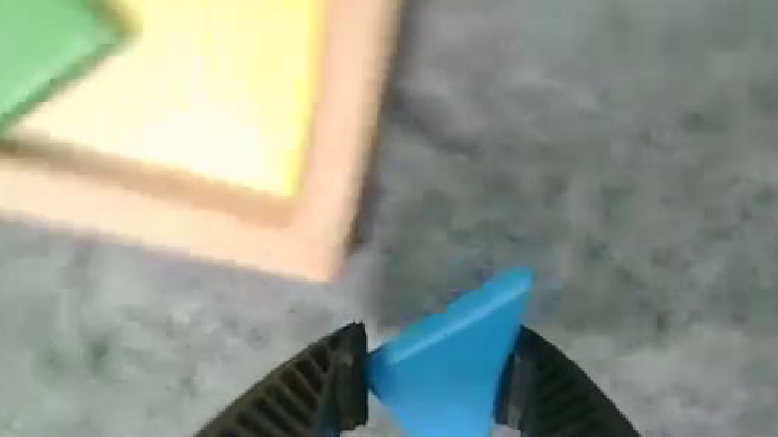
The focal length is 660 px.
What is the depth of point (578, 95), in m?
0.110
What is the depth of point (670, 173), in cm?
11.5
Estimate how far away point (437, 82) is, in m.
0.111
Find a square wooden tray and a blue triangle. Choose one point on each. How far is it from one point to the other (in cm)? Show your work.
Square wooden tray: at (358, 84), depth ≈ 10.2 cm
Blue triangle: at (460, 396), depth ≈ 11.9 cm
Gap in the image plane ≈ 5.5 cm
Depth gap = 11.9 - 10.2 = 1.7 cm
Straight-line distance = √(gap in the image plane² + depth gap²) = √(5.5² + 1.7²) = 5.8 cm
